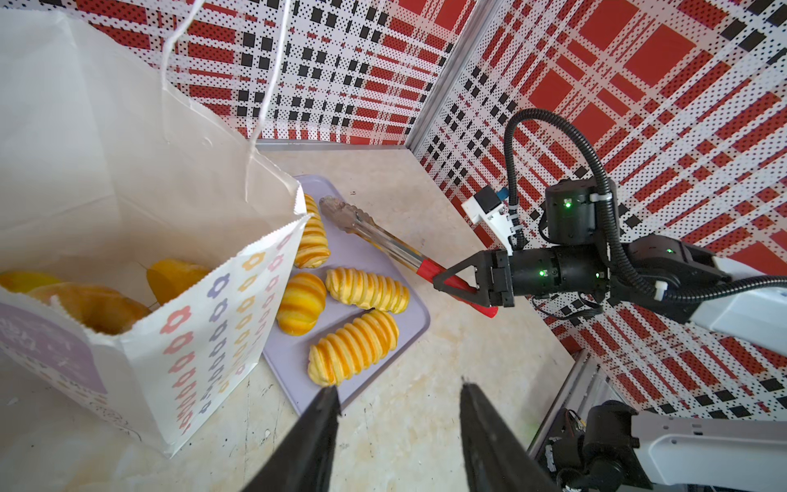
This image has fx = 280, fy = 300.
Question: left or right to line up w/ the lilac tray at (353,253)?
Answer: left

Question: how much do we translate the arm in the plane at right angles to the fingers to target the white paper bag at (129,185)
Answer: 261 mm to the left and 14 mm up

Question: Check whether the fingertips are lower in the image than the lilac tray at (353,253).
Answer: yes

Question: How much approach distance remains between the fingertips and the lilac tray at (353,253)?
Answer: 401 mm

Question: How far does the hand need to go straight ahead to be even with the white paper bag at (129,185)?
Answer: 207 mm

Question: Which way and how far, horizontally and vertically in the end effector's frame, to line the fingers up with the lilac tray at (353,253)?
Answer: 81 mm to the left and 164 mm down

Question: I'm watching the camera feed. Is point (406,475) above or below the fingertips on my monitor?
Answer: below

